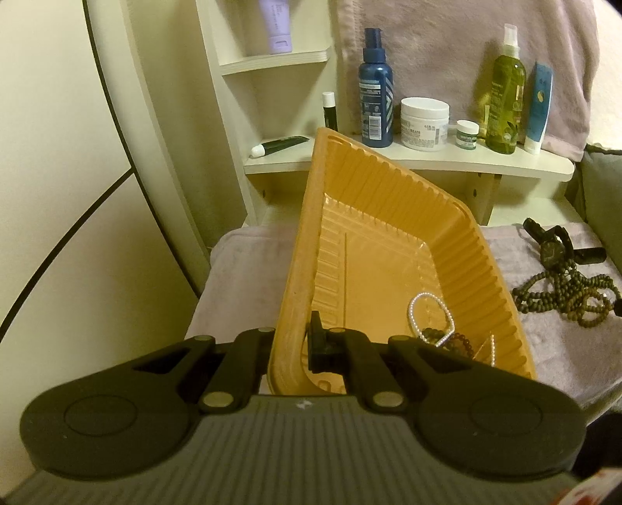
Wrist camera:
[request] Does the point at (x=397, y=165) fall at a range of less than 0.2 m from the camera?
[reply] no
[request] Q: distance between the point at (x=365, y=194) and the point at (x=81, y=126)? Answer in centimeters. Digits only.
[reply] 39.9
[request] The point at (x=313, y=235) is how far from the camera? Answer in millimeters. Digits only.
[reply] 148
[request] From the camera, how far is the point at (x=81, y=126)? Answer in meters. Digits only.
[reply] 0.294
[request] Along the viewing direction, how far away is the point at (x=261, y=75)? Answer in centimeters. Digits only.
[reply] 35.3
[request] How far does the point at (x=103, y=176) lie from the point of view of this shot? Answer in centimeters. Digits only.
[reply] 35.4
